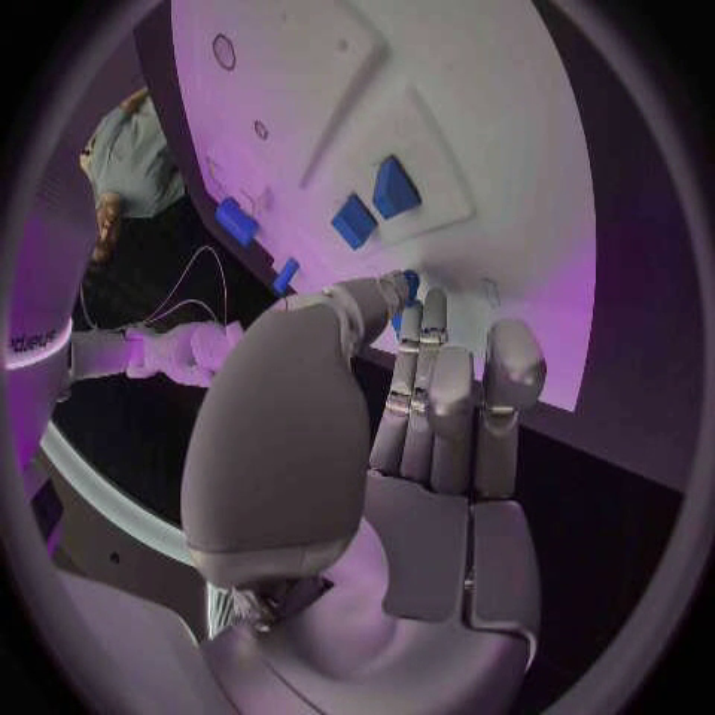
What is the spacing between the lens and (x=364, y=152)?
81mm

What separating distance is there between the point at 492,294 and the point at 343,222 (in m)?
0.098

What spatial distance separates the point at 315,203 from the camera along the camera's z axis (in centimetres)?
14.2

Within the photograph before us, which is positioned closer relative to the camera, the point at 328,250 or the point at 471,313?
the point at 471,313

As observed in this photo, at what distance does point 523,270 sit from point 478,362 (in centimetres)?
10.7

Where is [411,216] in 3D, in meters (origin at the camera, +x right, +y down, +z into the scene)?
(0.028, -0.061, 0.098)

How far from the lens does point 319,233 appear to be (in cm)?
17.4

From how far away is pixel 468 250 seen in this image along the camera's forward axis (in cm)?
9.9

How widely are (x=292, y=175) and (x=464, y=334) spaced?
17.3 centimetres

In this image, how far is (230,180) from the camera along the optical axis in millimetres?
144

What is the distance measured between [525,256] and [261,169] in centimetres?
20.1

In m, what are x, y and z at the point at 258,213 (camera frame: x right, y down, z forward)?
(-0.127, -0.142, 0.207)

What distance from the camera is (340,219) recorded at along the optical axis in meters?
0.107

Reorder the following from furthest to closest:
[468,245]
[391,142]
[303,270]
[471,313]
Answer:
[303,270] > [471,313] > [468,245] > [391,142]

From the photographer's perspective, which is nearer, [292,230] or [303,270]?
[292,230]

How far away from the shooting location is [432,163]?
0.068 meters

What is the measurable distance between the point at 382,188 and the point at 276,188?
131mm

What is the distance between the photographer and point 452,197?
75 millimetres

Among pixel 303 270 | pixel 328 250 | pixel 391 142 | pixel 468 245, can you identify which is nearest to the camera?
pixel 391 142

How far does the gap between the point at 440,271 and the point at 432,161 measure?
0.222ft

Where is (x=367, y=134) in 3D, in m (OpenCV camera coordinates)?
(0.003, -0.085, 0.074)

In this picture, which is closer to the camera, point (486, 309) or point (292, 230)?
point (486, 309)

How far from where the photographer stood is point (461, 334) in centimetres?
16.5
